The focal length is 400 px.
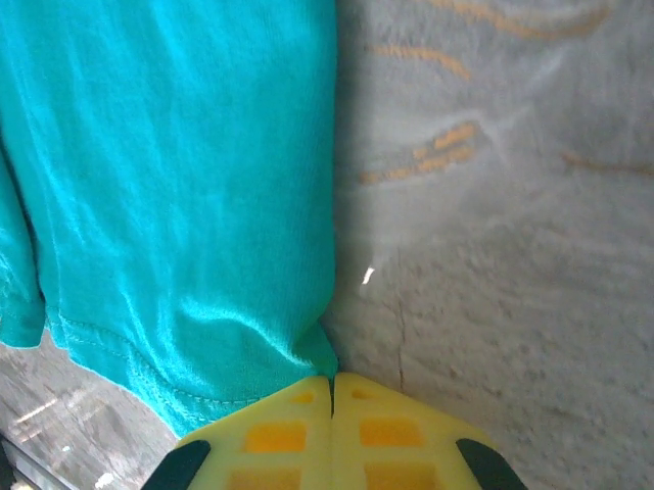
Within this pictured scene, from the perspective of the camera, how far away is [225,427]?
68mm

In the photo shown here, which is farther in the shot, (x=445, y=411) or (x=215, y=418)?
(x=215, y=418)

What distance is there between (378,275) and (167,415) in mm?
90

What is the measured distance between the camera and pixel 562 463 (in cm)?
7.1

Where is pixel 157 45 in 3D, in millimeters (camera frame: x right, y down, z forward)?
(-37, -43, 86)

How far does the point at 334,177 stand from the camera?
0.078 meters

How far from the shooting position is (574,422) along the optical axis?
0.222 ft

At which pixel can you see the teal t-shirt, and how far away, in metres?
[174, 184], 0.096 metres

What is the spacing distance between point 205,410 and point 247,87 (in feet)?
0.283

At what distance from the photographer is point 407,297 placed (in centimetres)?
7.7

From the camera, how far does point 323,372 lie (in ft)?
0.292

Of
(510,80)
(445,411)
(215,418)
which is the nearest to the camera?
(510,80)

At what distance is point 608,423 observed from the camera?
0.213 ft

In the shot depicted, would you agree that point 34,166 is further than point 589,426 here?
Yes

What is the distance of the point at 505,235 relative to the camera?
64 mm

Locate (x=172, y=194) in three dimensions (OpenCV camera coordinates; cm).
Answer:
(-3.8, -1.2, 9.7)
